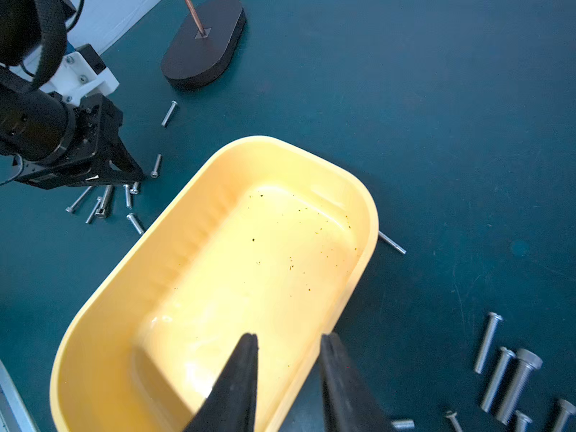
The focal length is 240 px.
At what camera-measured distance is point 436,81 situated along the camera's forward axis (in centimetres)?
32.1

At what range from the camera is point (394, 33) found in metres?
0.378

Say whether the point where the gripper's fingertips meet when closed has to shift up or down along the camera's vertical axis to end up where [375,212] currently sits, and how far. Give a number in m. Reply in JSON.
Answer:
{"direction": "up", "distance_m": 0.052}

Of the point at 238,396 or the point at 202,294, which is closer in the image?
the point at 238,396

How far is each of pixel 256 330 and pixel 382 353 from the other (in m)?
0.107

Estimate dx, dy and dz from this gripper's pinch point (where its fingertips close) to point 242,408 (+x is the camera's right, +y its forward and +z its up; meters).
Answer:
(-0.009, -0.029, 0.000)

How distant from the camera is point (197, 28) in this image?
1.452 feet

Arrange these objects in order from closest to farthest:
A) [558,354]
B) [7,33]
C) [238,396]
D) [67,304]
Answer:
1. [238,396]
2. [7,33]
3. [558,354]
4. [67,304]

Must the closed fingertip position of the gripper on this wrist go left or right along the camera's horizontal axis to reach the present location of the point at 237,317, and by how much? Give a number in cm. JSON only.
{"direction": "left", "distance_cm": 4.4}

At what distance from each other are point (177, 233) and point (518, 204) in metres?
0.327

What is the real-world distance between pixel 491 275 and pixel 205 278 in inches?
10.22

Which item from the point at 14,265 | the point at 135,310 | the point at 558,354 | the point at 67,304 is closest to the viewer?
the point at 558,354

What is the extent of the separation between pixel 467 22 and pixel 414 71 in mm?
123

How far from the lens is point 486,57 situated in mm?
325

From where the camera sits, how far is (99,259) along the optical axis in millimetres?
280

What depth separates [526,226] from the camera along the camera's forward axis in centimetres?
22.6

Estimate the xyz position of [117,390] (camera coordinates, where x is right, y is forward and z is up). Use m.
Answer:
(-0.145, 0.200, -0.137)

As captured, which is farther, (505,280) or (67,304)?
(67,304)

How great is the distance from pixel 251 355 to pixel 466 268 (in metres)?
0.215

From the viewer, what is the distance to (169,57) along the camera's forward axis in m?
0.418

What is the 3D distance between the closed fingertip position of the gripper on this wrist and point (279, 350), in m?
0.128

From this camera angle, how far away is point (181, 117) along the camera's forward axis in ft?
1.218

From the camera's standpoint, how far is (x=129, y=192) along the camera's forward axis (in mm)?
317

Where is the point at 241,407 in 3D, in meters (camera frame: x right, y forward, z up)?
(-0.013, 0.064, -0.048)

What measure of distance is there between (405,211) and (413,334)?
0.106 m

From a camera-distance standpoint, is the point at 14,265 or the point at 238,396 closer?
the point at 238,396

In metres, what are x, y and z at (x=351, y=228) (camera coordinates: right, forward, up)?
(0.062, 0.242, -0.012)
